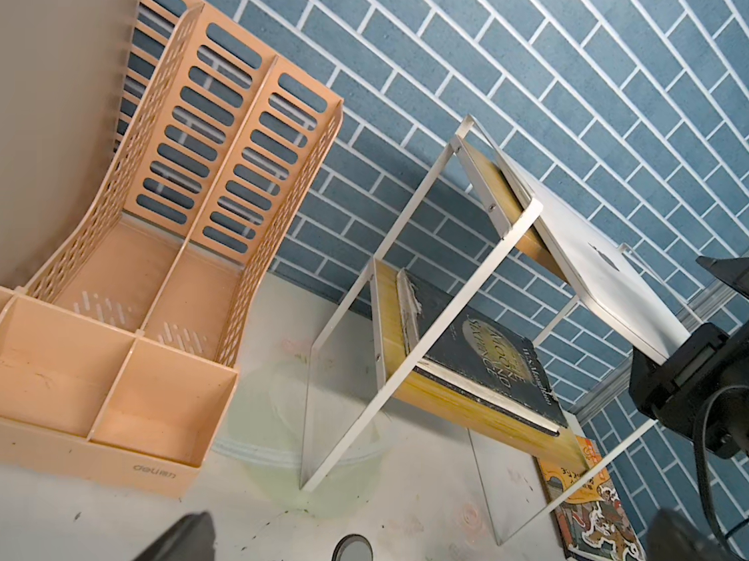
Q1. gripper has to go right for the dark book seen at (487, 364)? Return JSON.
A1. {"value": true}

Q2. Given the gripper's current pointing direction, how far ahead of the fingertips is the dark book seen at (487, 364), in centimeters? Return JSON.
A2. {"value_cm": 32}

